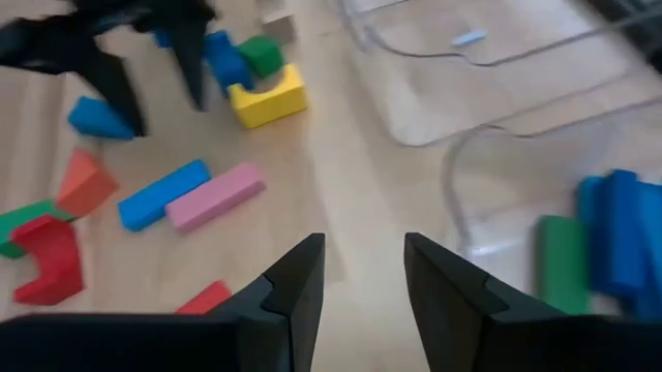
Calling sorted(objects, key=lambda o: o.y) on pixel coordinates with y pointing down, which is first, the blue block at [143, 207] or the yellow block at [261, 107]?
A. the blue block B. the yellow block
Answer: B.
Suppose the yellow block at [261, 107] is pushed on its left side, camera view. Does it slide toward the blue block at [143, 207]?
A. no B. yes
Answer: A.
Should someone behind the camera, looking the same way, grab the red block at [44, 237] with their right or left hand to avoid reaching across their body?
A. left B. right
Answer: A.
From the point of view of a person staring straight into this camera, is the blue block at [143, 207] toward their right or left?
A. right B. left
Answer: A.
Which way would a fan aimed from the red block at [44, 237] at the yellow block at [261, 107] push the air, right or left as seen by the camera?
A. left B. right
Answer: B.
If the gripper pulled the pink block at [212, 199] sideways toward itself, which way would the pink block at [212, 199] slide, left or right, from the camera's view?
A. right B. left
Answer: A.
